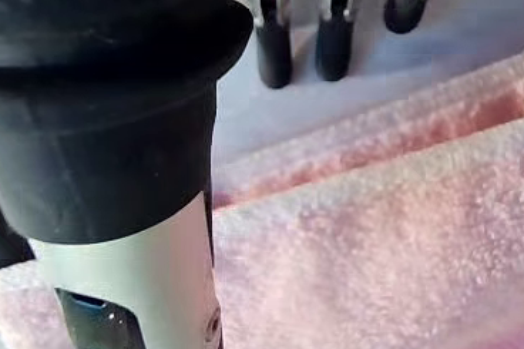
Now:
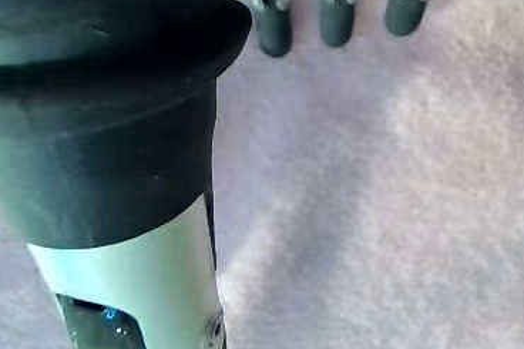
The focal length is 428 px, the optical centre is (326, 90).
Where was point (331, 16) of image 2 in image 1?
moved
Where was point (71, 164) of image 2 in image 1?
on the gripper
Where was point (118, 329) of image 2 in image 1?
on the gripper
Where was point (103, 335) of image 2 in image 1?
on the gripper
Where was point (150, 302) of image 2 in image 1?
on the gripper
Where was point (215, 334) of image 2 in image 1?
on the gripper
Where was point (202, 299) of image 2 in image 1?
on the gripper
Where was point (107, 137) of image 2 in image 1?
on the gripper
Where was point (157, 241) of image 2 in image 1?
on the gripper
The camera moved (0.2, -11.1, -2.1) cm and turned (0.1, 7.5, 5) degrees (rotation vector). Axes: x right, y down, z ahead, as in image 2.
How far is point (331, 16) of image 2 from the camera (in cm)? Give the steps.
In image 1: it moved, so can't triangulate
Estimated depth ≈ 17.2 cm
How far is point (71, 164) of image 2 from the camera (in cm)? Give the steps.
In image 1: it moves with the camera, so can't triangulate
Estimated depth ≈ 6.1 cm
